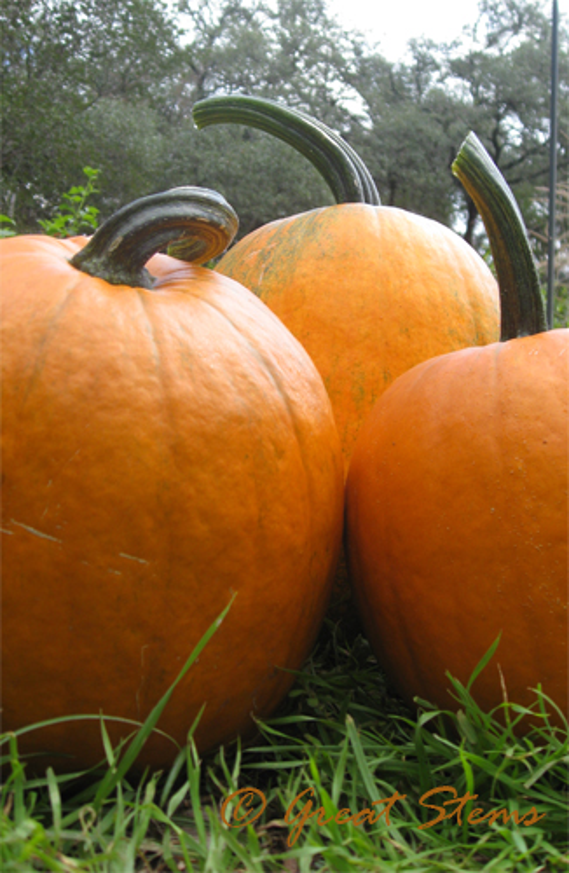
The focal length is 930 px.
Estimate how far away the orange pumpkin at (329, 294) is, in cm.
70.2
